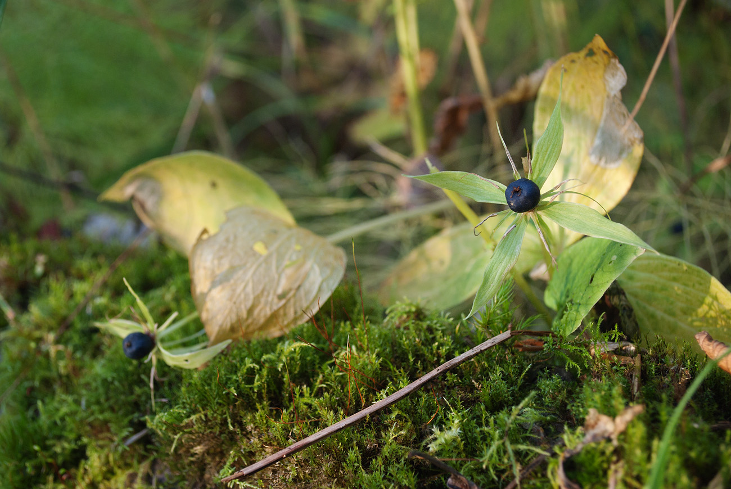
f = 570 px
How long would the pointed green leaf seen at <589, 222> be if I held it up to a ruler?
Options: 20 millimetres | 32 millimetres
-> 32 millimetres
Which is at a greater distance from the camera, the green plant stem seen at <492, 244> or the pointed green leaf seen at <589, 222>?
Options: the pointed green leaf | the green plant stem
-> the green plant stem
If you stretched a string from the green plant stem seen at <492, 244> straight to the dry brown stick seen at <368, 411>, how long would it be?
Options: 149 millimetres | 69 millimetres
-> 69 millimetres
